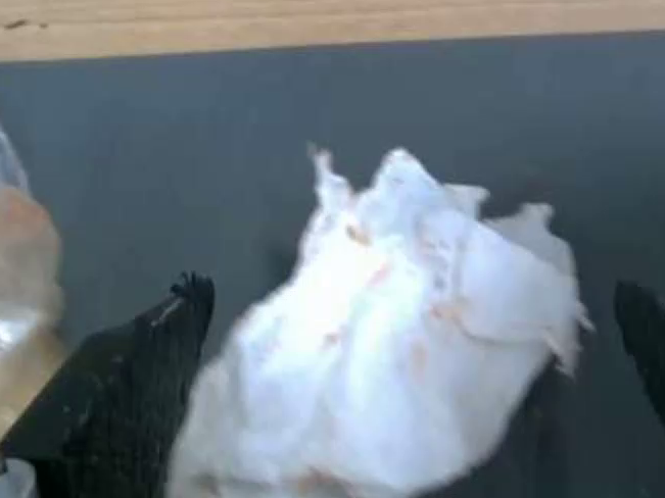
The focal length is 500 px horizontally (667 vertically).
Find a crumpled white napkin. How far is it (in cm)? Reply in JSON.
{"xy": [381, 345], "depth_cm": 11.3}
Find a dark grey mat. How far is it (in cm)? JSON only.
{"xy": [196, 132], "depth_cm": 17.5}
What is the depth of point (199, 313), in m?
0.116
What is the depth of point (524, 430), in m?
0.136
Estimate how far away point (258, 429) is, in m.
0.104
